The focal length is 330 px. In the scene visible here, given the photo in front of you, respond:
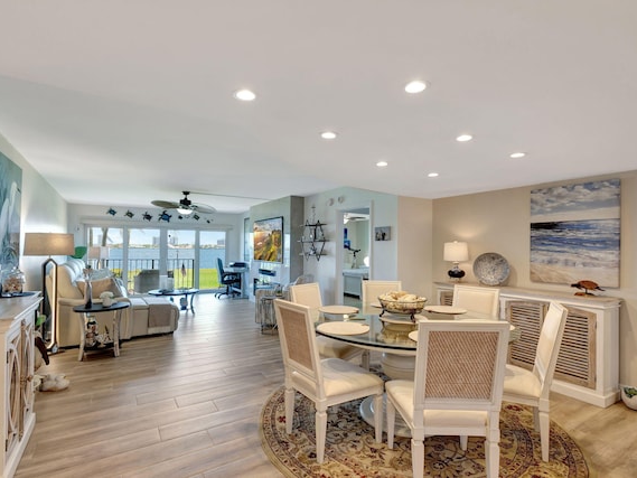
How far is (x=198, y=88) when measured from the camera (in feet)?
5.47

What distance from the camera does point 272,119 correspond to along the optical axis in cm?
210

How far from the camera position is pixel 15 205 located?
3490mm

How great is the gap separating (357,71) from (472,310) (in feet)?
9.03

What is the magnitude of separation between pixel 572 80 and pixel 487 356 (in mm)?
1428

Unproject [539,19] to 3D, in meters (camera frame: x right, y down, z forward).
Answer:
(0.76, -0.75, 1.15)

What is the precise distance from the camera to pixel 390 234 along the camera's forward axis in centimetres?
485

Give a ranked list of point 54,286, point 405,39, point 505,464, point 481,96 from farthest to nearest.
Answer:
point 54,286 → point 505,464 → point 481,96 → point 405,39

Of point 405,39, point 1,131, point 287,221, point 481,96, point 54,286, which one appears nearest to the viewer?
point 405,39

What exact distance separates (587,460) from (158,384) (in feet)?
11.6

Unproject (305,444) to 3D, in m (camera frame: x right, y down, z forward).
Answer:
(-0.10, 1.45, 2.33)

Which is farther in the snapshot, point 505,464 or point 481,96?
point 505,464

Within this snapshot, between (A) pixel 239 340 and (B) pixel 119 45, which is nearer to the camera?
(B) pixel 119 45

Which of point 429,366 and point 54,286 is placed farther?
point 54,286

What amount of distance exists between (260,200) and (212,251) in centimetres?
353

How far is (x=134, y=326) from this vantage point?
16.1ft

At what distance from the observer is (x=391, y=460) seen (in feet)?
7.15

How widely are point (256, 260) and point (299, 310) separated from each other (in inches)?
239

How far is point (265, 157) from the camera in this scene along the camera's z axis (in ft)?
12.6

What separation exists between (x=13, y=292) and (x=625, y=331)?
5308 mm

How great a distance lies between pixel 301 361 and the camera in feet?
7.50

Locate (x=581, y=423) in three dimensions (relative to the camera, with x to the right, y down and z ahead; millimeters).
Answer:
(2136, 1501, 2717)

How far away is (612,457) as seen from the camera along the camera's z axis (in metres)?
2.28
